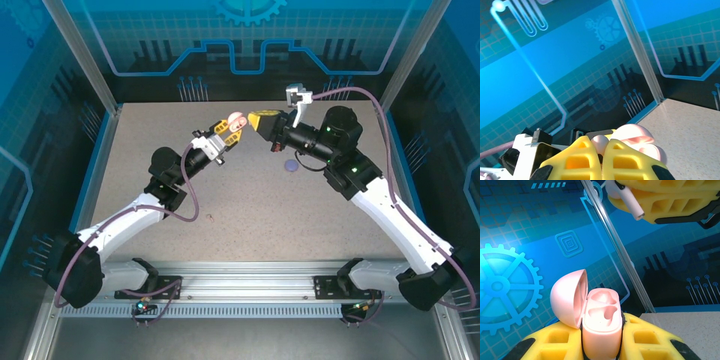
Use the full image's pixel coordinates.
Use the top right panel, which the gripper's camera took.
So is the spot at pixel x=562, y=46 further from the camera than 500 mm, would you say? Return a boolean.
true
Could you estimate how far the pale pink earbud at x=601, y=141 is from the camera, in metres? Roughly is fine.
0.08 m
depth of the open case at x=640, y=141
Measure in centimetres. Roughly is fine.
14 cm
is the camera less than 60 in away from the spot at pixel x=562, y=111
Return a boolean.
true
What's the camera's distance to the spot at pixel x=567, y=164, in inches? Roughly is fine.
3 in
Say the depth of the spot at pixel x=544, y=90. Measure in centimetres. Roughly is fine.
68 cm
